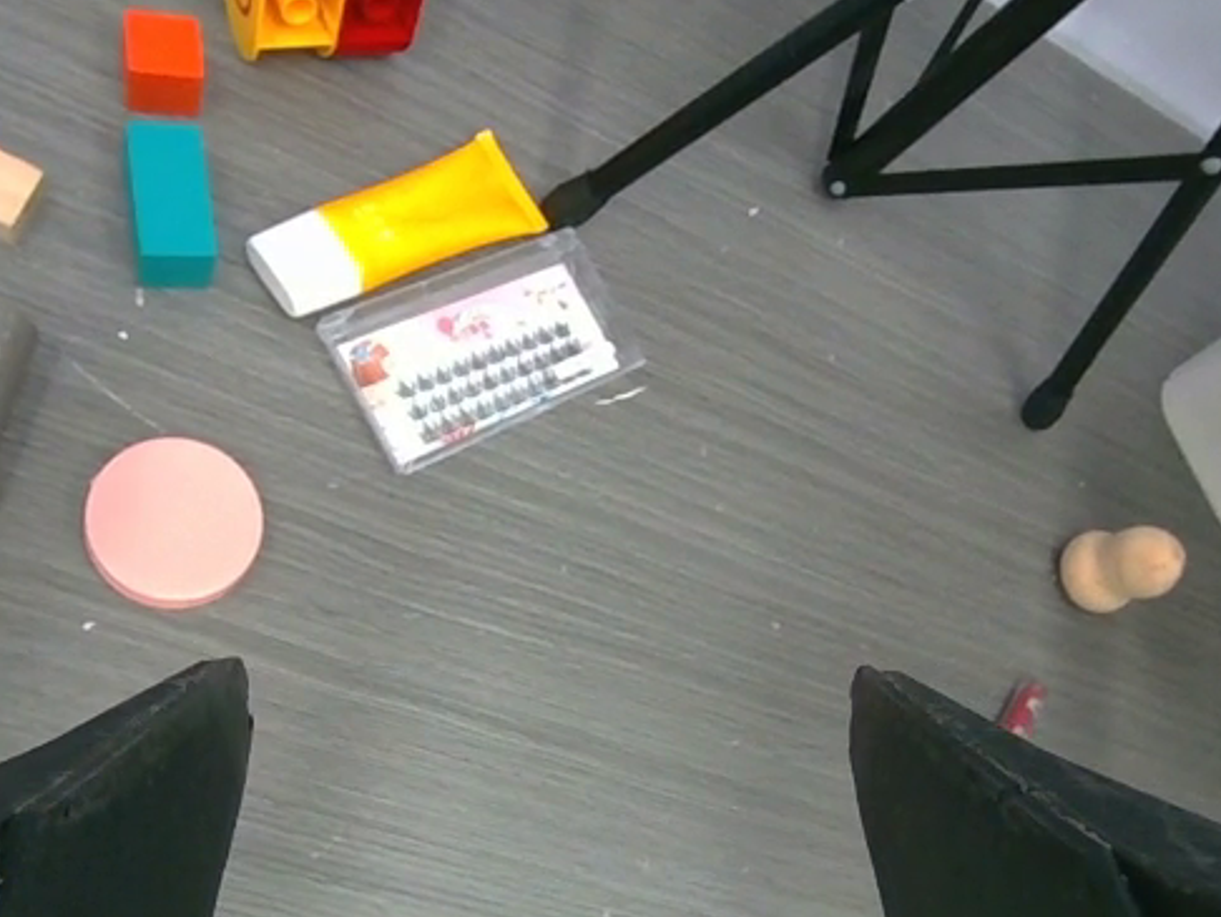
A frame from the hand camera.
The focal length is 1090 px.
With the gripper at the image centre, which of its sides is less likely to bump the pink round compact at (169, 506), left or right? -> right
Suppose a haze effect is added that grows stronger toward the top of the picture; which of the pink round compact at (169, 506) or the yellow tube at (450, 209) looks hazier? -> the yellow tube
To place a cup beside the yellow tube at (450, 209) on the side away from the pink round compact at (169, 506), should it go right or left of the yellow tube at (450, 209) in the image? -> right
